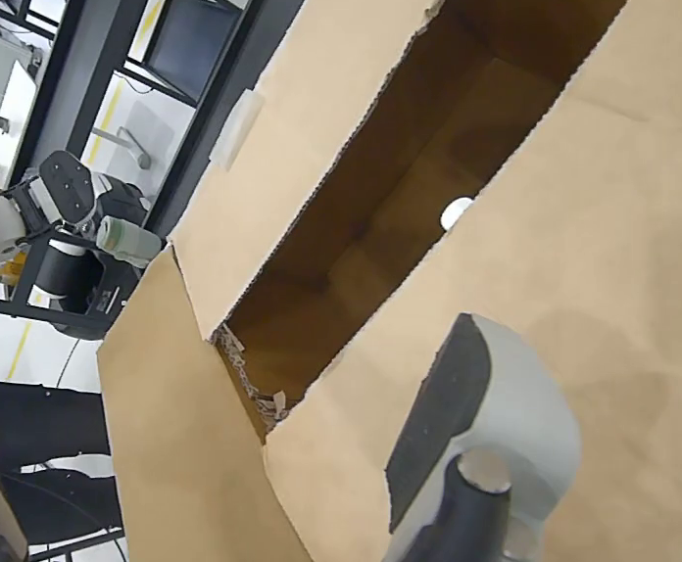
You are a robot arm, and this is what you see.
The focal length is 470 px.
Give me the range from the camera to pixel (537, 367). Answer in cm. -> 9.4cm.
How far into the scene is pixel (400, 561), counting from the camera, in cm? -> 7.2cm.
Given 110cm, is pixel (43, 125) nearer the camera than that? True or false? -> True.
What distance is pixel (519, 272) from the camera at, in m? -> 0.170m.
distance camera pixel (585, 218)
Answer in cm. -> 16.0cm.
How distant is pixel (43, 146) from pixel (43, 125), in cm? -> 6.5cm.
